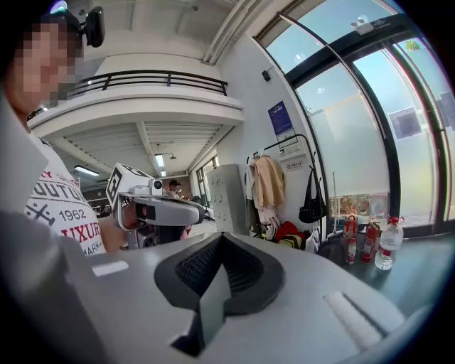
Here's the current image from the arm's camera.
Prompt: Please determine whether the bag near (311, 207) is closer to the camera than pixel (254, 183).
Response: Yes

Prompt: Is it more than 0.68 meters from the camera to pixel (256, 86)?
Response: Yes

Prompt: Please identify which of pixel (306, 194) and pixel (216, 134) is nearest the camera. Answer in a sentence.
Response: The nearer one is pixel (306, 194).

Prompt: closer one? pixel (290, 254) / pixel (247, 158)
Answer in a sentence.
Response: Pixel (290, 254) is nearer.

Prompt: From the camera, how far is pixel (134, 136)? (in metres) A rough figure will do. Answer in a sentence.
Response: It's roughly 2.0 meters from the lens.

